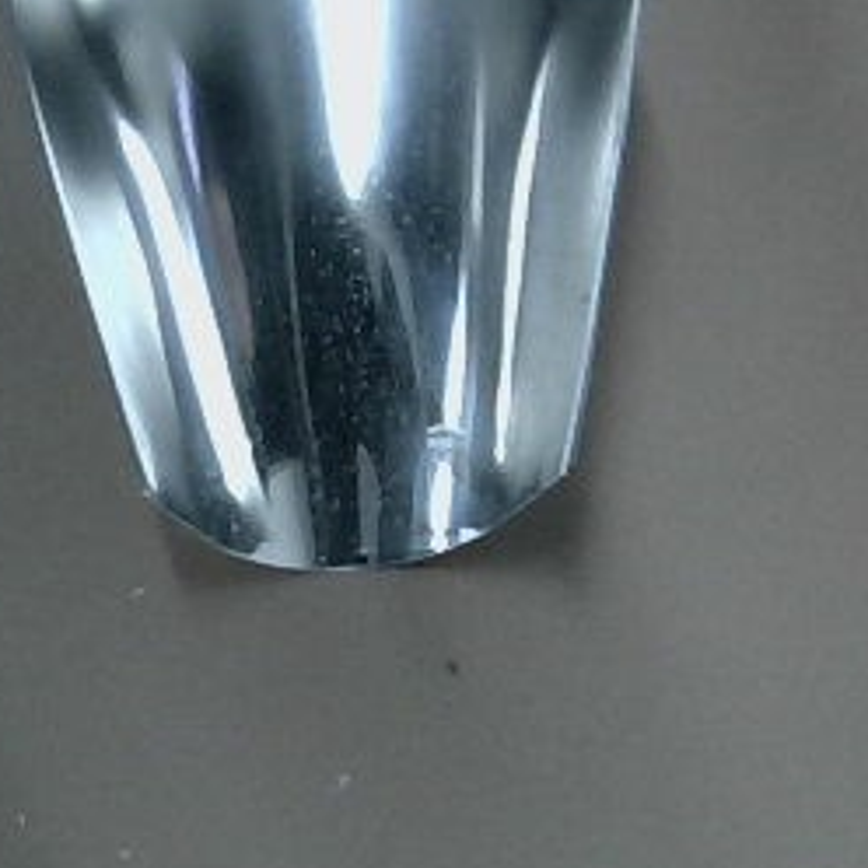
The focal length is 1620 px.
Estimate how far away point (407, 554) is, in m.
0.270
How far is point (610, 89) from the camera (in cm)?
25.2
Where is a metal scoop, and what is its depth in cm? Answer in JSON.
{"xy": [323, 29], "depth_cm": 25.3}
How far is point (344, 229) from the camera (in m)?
0.256
